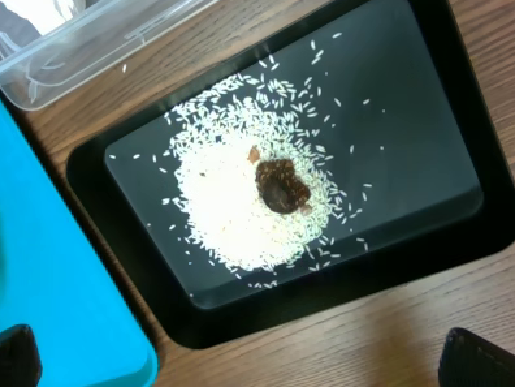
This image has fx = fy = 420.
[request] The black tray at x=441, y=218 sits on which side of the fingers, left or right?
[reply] Right
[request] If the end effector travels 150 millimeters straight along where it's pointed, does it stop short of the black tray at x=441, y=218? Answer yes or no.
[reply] Yes
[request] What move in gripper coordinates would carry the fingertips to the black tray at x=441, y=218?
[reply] 148 millimeters right / 72 millimeters down / 202 millimeters forward
